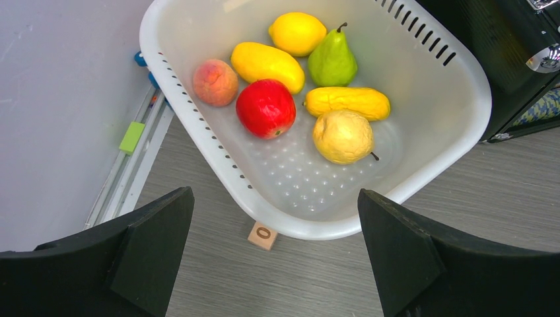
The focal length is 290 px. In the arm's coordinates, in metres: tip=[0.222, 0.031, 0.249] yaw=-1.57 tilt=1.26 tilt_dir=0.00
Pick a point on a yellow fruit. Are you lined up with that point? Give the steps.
Yellow fruit: pixel (261, 62)
Spot straight below the gripper: (274, 225)
Offset right in the image ≈ -0.021 m
Offset up in the image ≈ 0.244 m
Image right, in the arm's axes = (cos(yaw), sin(yaw)) = (cos(-1.57), sin(-1.57)) = (0.001, -1.000)
Image up, in the arm's axes = (-sin(yaw), cos(yaw)) = (1.000, 0.001)
Move = offset right × image right + offset up × image up = -0.021 × (0.001, -1.000) + 0.244 × (1.000, 0.001) = (0.244, 0.021) m
New position = tip + move = (0.222, 0.031) + (0.244, 0.021) = (0.466, 0.052) m
Distance to move = √(0.244² + 0.021²) = 0.245 m
Lined up (within 0.02 m)? 0.245 ≥ 0.02, so no
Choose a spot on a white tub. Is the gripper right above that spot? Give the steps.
White tub: pixel (294, 191)
Spot straight below the gripper: (274, 225)
Offset right in the image ≈ 0.027 m
Offset up in the image ≈ 0.070 m
Image right, in the arm's axes = (cos(yaw), sin(yaw)) = (cos(-1.57), sin(-1.57)) = (0.001, -1.000)
Image up, in the arm's axes = (-sin(yaw), cos(yaw)) = (1.000, 0.001)
Move = offset right × image right + offset up × image up = 0.027 × (0.001, -1.000) + 0.070 × (1.000, 0.001) = (0.070, -0.027) m
New position = tip + move = (0.222, 0.031) + (0.070, -0.027) = (0.292, 0.004) m
Distance to move = √(0.070² + (-0.027)²) = 0.075 m
Lined up (within 0.02 m)? 0.075 ≥ 0.02, so no
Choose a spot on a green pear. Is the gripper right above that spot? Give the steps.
Green pear: pixel (331, 62)
Spot straight below the gripper: (274, 225)
Offset right in the image ≈ 0.077 m
Offset up in the image ≈ 0.235 m
Image right, in the arm's axes = (cos(yaw), sin(yaw)) = (cos(-1.57), sin(-1.57)) = (0.001, -1.000)
Image up, in the arm's axes = (-sin(yaw), cos(yaw)) = (1.000, 0.001)
Move = offset right × image right + offset up × image up = 0.077 × (0.001, -1.000) + 0.235 × (1.000, 0.001) = (0.235, -0.077) m
New position = tip + move = (0.222, 0.031) + (0.235, -0.077) = (0.457, -0.046) m
Distance to move = √(0.235² + (-0.077)²) = 0.247 m
Lined up (within 0.02 m)? 0.247 ≥ 0.02, so no
